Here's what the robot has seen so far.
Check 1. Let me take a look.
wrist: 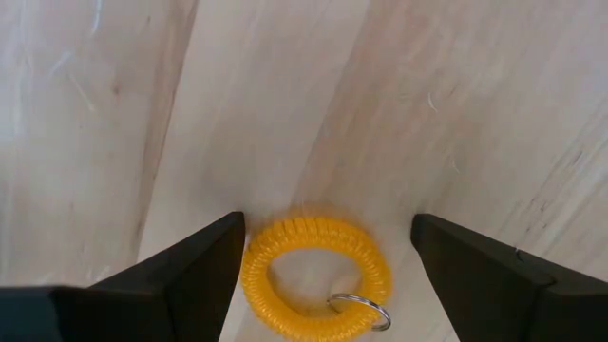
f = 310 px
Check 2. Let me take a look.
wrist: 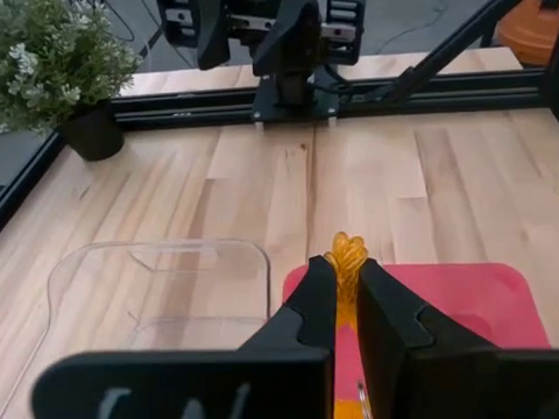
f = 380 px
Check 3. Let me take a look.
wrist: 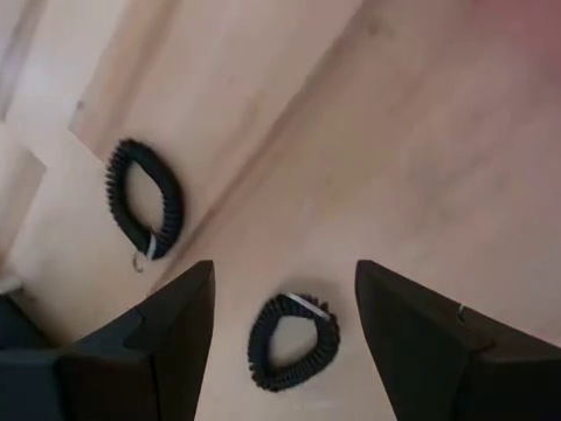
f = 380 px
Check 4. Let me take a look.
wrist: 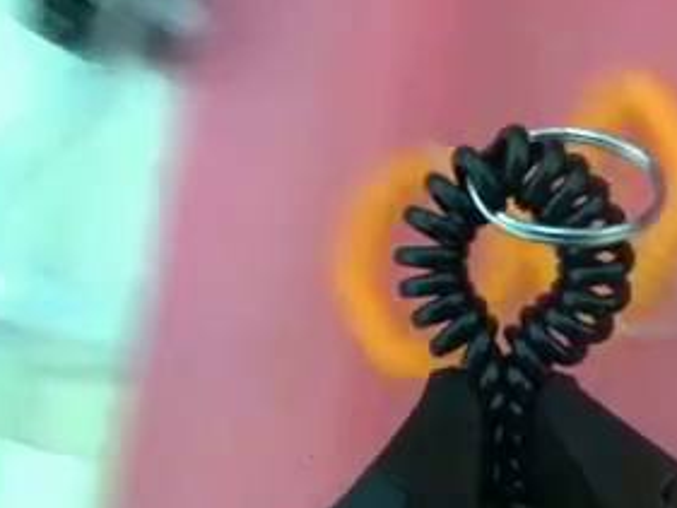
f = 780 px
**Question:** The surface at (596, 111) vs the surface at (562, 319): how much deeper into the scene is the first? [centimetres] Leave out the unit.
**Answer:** 8.5

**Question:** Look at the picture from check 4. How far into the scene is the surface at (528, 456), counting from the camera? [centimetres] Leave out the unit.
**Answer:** 9.1

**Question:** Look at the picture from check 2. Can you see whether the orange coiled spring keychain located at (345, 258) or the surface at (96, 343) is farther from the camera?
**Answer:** surface at (96, 343)

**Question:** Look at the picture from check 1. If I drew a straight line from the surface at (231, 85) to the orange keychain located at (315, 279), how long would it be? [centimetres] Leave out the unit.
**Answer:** 6.5

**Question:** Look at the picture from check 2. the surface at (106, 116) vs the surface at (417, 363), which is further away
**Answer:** surface at (106, 116)

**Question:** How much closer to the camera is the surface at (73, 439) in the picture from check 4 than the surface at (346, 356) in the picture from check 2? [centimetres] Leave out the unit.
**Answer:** 8.2

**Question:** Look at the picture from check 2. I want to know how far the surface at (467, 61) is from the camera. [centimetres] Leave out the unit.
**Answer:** 61.9

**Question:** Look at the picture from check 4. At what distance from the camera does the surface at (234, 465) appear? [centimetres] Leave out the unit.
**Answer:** 21.1

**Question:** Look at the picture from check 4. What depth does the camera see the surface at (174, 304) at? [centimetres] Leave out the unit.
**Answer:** 23.0

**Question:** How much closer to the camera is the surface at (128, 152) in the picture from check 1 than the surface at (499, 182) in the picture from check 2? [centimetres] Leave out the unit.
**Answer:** 34.2

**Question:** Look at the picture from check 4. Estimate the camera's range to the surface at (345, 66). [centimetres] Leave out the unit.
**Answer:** 22.0

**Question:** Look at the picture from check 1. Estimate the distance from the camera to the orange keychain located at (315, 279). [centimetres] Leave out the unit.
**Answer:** 9.9

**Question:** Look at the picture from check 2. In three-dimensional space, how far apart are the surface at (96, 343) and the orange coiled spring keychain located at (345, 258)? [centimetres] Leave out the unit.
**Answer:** 35.0

